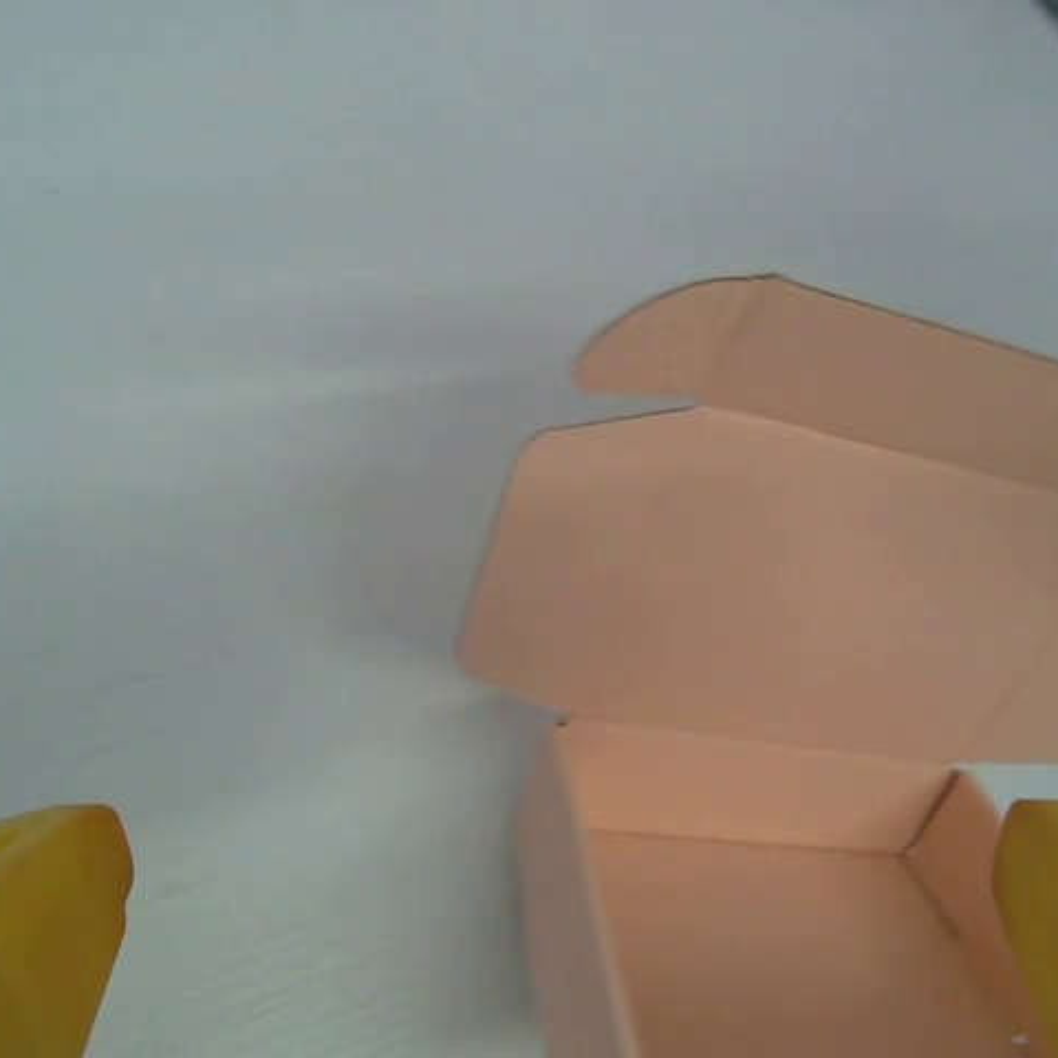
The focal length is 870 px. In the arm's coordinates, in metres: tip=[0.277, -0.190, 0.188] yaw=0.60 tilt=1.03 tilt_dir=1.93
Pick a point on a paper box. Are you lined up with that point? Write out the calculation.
Paper box: pixel (801, 596)
Going straight down, the gripper lands at: (312, 957)
Offset right in the image ≈ 0.093 m
Offset up in the image ≈ 0.076 m
Image right, in the arm's axes = (cos(yaw), sin(yaw)) = (cos(0.60), sin(0.60)) = (0.825, 0.565)
Image up, in the arm's axes = (-sin(yaw), cos(yaw)) = (-0.565, 0.825)
Move = offset right · image right + offset up · image up = 0.093 · (0.825, 0.565) + 0.076 · (-0.565, 0.825) = (0.034, 0.115) m
New position = tip + move = (0.277, -0.190) + (0.034, 0.115) = (0.311, -0.075) m
Distance to move = √(0.034² + 0.115²) = 0.120 m
Lined up (within 0.02 m)? 0.120 ≥ 0.02, so no
